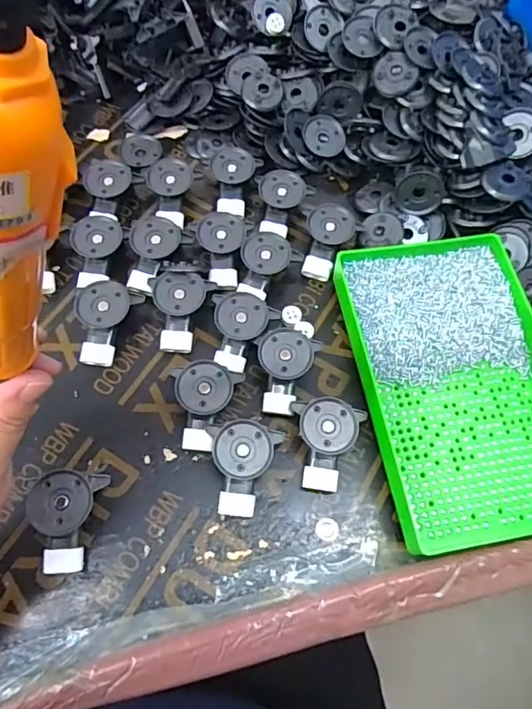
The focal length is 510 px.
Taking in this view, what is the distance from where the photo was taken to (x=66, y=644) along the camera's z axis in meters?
0.333

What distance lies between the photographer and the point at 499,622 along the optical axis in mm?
958

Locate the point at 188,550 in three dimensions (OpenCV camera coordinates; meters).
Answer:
(-0.056, 0.141, 0.363)

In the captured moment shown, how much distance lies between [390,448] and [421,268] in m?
0.166

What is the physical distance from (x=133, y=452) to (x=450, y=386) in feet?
0.849

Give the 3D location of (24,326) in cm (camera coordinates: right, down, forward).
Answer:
(-9.5, -1.1, 19.9)

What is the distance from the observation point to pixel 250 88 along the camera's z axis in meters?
0.499

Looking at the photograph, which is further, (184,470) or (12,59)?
(184,470)

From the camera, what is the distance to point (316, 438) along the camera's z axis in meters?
0.376

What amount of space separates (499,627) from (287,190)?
92.6 centimetres

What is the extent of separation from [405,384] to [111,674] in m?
0.293

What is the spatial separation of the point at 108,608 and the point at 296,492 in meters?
0.153

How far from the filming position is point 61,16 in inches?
19.65

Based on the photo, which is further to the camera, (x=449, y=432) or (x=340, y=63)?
(x=340, y=63)

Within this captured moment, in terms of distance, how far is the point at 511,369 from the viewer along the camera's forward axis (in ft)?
1.379

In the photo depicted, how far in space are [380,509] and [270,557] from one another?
0.296ft

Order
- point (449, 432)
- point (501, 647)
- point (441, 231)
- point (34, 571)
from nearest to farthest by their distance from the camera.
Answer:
point (34, 571) → point (449, 432) → point (441, 231) → point (501, 647)

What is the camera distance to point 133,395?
0.410 m

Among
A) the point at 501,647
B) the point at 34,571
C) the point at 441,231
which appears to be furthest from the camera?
the point at 501,647

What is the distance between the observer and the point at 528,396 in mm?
413

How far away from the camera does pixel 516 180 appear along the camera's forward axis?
440 millimetres

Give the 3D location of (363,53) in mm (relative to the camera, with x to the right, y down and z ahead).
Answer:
(94, -290, 489)

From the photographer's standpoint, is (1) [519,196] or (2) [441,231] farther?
(2) [441,231]
